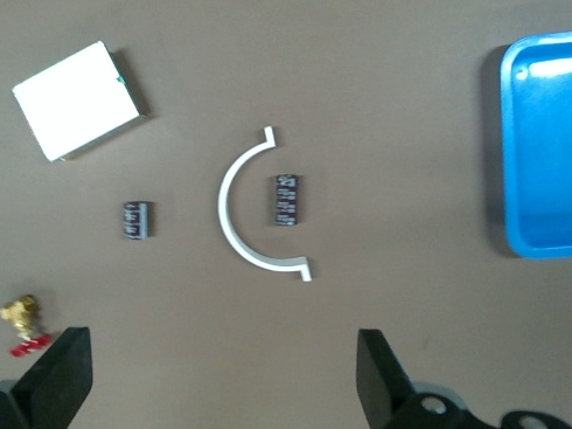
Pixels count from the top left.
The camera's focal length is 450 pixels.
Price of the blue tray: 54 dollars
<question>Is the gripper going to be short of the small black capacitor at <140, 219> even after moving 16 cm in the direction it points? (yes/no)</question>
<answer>Yes.</answer>
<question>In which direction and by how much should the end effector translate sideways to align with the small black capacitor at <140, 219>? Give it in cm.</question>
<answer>13.2 cm to the left.</answer>
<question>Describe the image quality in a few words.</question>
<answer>Slightly soft, with even lighting</answer>
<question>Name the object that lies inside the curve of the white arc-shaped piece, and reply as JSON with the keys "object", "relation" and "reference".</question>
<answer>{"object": "dark cylinder", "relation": "inside the curve of", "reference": "white arc-shaped piece"}</answer>
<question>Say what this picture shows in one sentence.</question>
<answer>A robot gripper's view looks down on a grey-brown surface with a white box, two small dark cylinders, a white curved piece, a gold and red item and a blue tray.</answer>
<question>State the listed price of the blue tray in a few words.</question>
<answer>54 dollars</answer>
